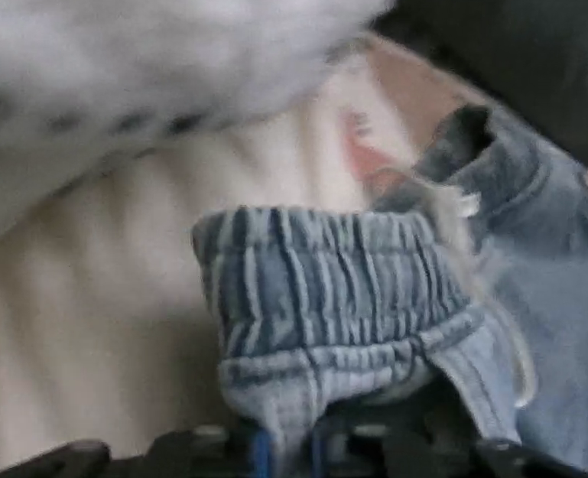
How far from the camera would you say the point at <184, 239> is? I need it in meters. 0.199
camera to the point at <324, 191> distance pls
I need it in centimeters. 25.4
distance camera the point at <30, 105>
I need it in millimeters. 84
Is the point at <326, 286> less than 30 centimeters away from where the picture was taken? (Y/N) Y
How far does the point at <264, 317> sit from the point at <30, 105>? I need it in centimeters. 7.3
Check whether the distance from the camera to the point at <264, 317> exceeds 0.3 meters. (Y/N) N
